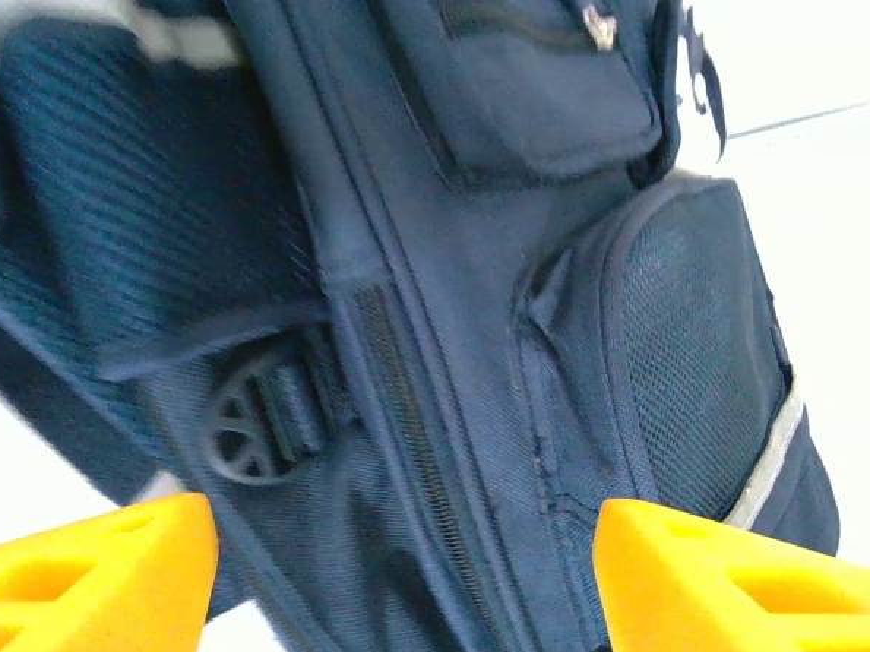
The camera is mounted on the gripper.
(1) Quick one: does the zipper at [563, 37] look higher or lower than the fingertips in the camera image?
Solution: Higher
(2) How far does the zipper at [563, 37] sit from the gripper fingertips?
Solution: Roughly 15.6 cm
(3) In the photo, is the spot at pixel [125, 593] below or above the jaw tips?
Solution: Below
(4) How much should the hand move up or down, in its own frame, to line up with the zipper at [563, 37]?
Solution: 7.0 cm up
